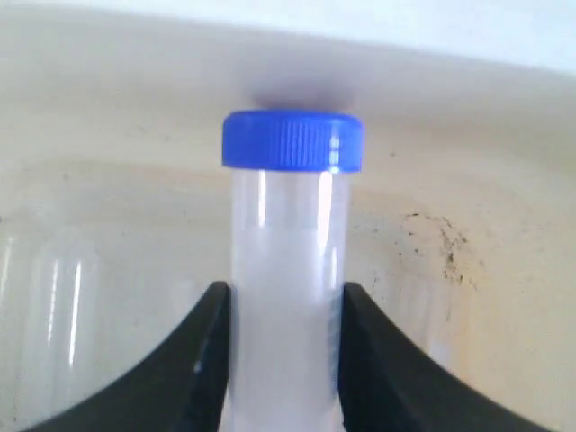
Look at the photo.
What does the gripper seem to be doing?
Picking up or placing a capped tube
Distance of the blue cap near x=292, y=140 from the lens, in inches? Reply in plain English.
I'd say 3.5 inches.
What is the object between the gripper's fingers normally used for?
Holding samples or liquids
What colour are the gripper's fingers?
Black
